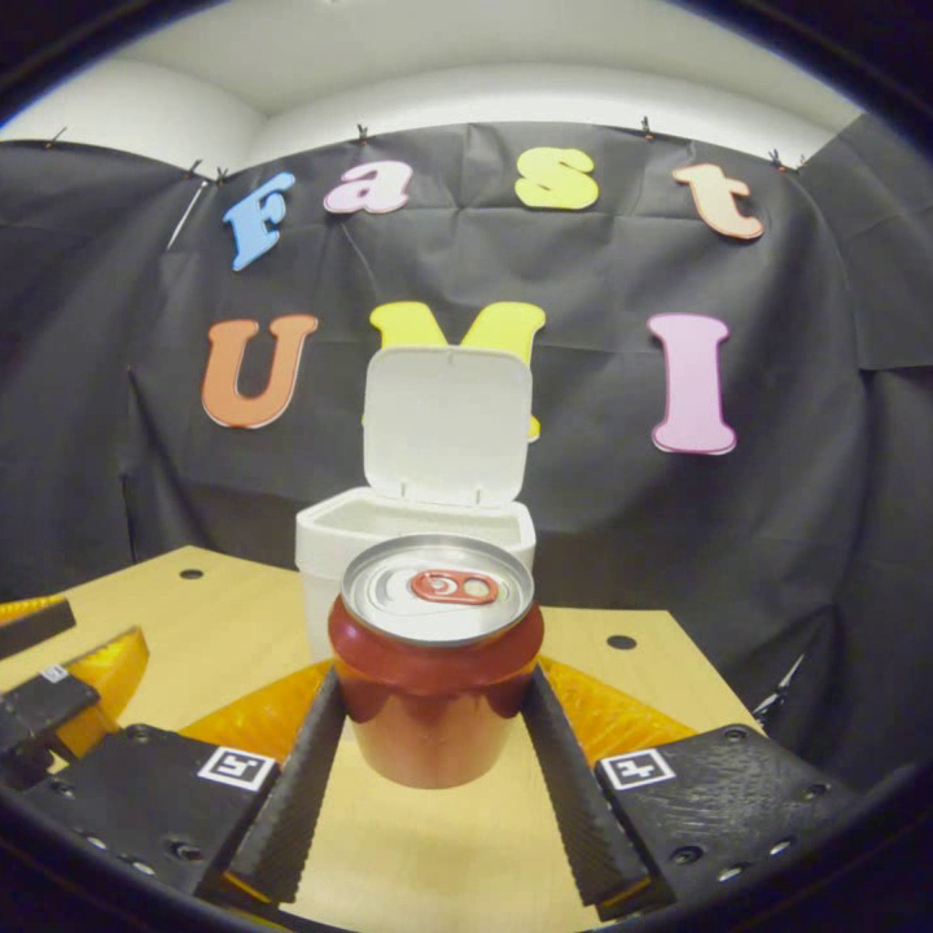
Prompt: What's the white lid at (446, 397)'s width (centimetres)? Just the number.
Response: 19.5

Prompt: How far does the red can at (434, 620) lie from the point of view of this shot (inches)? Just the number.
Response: 3.8

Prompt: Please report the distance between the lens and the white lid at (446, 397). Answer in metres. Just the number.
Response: 0.470

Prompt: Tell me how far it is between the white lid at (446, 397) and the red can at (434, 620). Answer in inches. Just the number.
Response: 15.8

